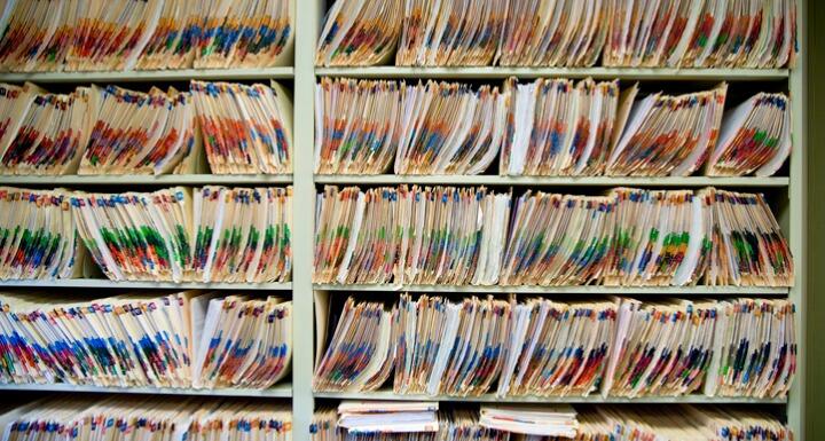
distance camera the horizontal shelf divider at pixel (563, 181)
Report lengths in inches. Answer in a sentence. Looking through the camera, the horizontal shelf divider at pixel (563, 181) is about 49.9 inches away.
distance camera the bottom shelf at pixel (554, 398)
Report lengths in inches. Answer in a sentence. Looking through the camera, the bottom shelf at pixel (554, 398) is about 50.2 inches away.
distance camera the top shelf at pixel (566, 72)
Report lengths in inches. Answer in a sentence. Looking through the camera, the top shelf at pixel (566, 72) is about 49.9 inches away.
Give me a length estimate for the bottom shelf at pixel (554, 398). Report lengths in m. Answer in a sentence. The real-world length of the bottom shelf at pixel (554, 398) comes to approximately 1.196 metres.
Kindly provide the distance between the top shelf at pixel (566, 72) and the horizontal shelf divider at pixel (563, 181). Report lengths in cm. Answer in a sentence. The distance from the top shelf at pixel (566, 72) to the horizontal shelf divider at pixel (563, 181) is 27.4 centimetres.
